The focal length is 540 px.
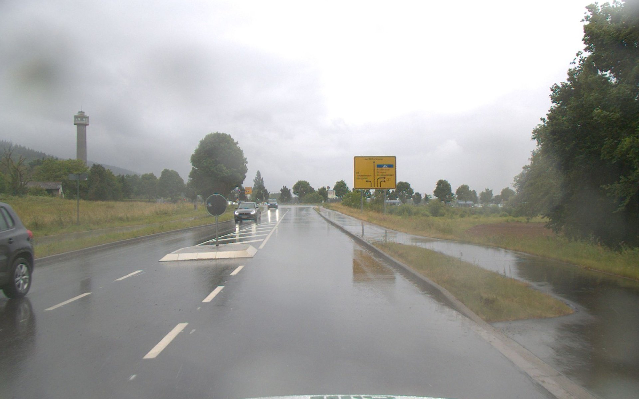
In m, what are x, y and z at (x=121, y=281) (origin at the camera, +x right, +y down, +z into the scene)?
(-4.24, 1.70, 11.20)

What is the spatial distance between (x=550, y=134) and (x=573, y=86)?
9.78ft

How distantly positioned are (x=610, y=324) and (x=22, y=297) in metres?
9.41

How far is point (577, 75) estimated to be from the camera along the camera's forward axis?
23.9 m

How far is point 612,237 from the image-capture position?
2629 cm

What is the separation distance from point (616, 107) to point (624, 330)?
14.6 metres

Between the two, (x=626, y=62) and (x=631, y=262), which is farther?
(x=626, y=62)

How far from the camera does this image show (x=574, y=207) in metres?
23.1

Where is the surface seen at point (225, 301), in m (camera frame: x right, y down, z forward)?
(-1.57, 1.59, 8.52)

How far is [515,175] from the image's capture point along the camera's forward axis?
30329 mm

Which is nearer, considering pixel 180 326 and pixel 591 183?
pixel 180 326

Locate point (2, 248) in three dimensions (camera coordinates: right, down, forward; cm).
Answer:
(-520, 80, 866)

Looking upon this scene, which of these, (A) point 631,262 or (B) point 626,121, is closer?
(A) point 631,262

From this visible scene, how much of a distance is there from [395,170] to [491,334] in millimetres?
39525

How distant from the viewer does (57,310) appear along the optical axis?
829 cm

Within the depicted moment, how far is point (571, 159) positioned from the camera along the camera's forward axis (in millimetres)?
22586

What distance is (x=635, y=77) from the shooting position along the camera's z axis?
1804 centimetres

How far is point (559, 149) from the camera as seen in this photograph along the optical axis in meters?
22.1

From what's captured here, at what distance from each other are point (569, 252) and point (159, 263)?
10.8 m

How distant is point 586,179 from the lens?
23.2m

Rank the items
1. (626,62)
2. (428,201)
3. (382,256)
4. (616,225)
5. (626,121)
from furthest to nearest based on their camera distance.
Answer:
1. (428,201)
2. (616,225)
3. (626,62)
4. (626,121)
5. (382,256)

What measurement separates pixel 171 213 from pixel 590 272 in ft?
139

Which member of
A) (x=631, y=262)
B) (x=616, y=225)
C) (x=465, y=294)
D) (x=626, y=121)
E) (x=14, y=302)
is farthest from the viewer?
(x=616, y=225)
